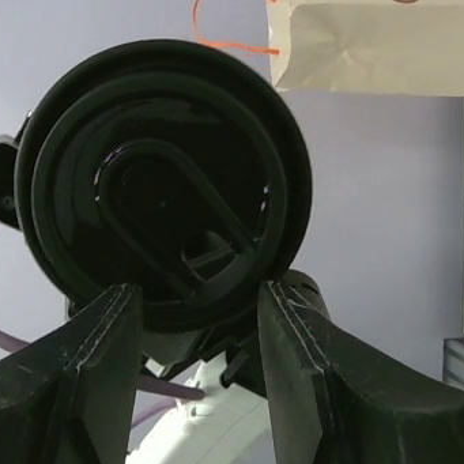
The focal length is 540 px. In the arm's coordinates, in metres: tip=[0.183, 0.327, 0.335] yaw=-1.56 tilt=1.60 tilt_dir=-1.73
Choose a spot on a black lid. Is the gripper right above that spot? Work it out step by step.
Black lid: at (161, 187)
Spot straight below the gripper: (194, 272)
Offset right in the picture ≈ 0.016 m (as if seen from straight overhead; perspective puts the point's pixel left of the landing spot)
Offset up in the picture ≈ -0.018 m (as if seen from straight overhead; perspective puts the point's pixel above the landing spot)
Picture right, in the arm's axes = (cos(yaw), sin(yaw)) = (cos(-1.56), sin(-1.56)) = (0.011, -1.000)
Picture up, in the arm's axes = (-sin(yaw), cos(yaw)) = (1.000, 0.011)
Move = offset right · picture right + offset up · picture up = 0.016 · (0.011, -1.000) + (-0.018) · (1.000, 0.011) = (-0.018, -0.016) m
Target = tip + move = (0.183, 0.327) + (-0.018, -0.016) = (0.165, 0.311) m
Distance to move = √((-0.018)² + (-0.016)²) = 0.024 m
Lined up (within 0.02 m)? 0.024 ≥ 0.02, so no
